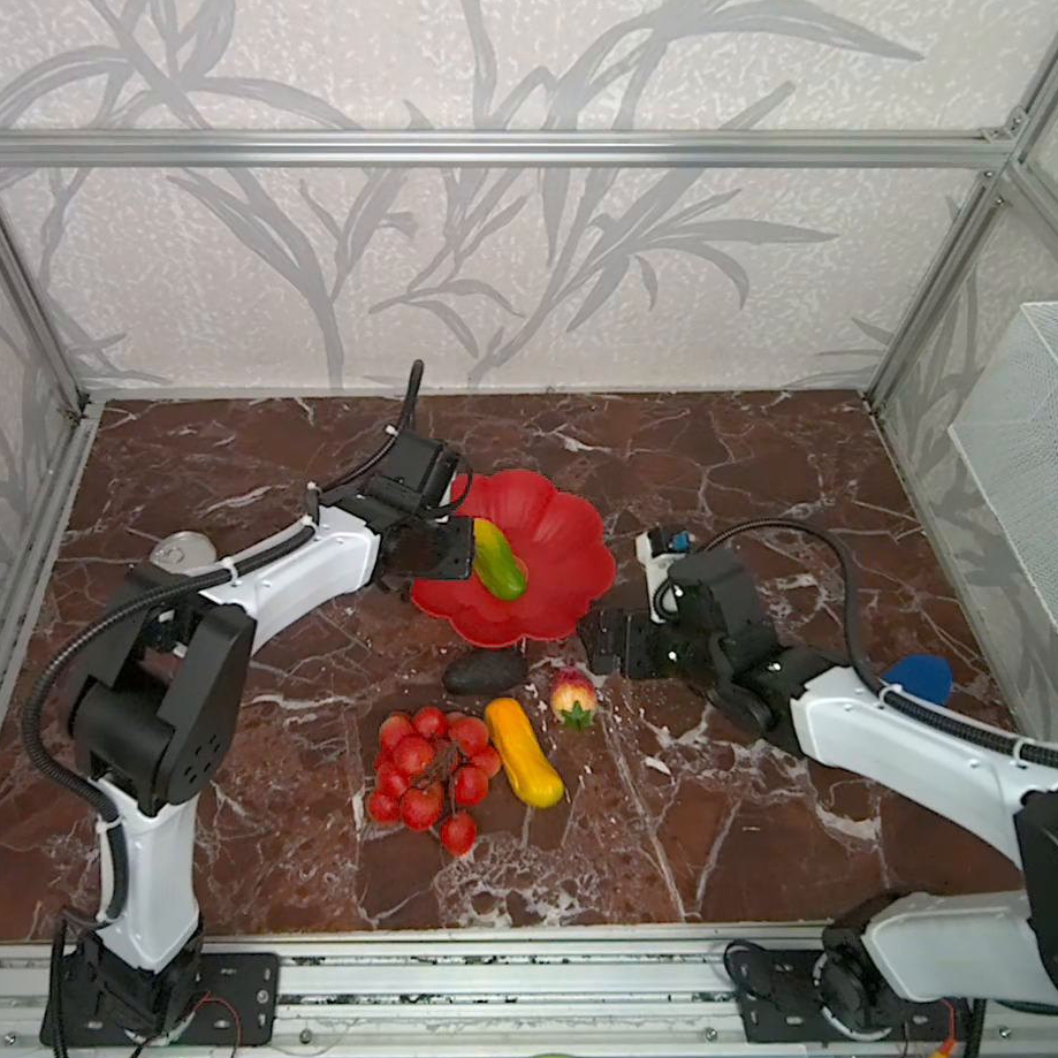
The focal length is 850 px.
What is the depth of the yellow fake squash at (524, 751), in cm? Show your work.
Real size ≈ 12.2 cm
Opposite edges: (497, 696), (552, 806)
Apparent size = sqrt((552 - 497)^2 + (806 - 696)^2) = 123 px
Distance = focal length * real size / apparent size = 850 * 12.2 / 123 = 84.3 cm
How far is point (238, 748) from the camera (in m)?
0.906
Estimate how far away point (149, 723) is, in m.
0.512
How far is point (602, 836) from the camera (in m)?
0.850
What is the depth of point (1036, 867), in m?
0.449
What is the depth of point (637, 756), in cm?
90.2
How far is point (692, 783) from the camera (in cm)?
88.6
